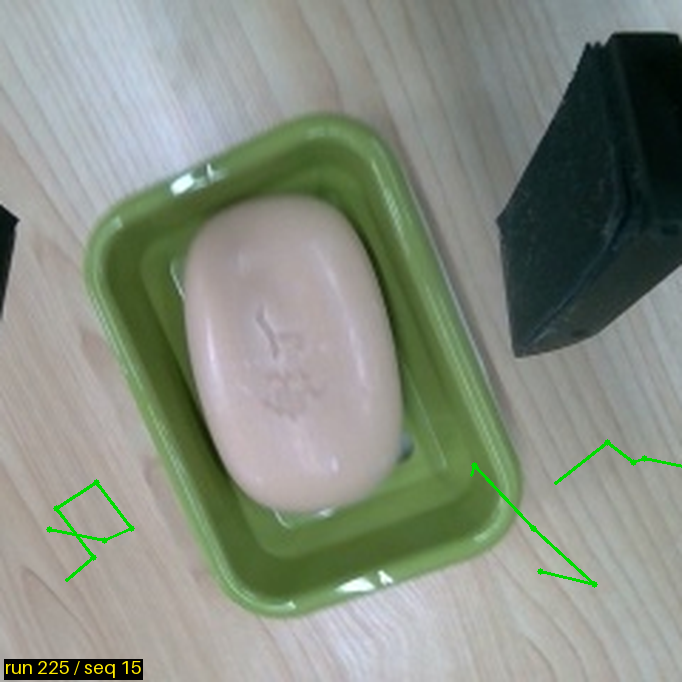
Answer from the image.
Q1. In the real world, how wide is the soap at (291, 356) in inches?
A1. 2.2 inches

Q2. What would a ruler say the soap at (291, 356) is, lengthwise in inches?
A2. 3.5 inches

